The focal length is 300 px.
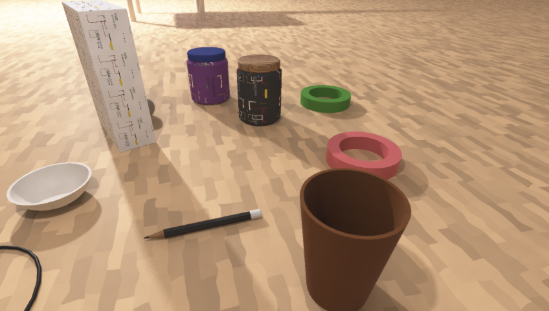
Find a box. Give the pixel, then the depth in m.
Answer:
(111, 70), 0.435 m

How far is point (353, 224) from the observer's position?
29.0cm

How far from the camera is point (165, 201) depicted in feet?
1.29

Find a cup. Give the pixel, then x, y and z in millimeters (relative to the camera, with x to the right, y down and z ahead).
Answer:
(342,254), at (48, 71, 215)

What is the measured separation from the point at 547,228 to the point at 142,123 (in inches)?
22.74

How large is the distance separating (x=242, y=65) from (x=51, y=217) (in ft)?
1.18

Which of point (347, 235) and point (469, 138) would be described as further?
point (469, 138)

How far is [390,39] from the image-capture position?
1.33m

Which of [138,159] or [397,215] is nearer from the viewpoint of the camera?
[397,215]

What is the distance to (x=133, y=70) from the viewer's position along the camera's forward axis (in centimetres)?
45.4

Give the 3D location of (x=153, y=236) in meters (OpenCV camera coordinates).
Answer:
(-0.134, 0.089, 0.333)

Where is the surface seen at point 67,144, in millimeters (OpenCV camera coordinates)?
(-353, -18, 514)

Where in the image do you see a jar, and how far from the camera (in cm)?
(259, 89), 54.0 cm

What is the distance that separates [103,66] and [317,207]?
1.193ft

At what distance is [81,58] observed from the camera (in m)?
0.51

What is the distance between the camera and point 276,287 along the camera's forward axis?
289mm

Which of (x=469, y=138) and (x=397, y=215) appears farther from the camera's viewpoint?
(x=469, y=138)

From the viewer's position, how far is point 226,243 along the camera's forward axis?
0.33 meters

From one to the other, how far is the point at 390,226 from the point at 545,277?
7.58 inches

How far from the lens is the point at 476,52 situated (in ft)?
3.77
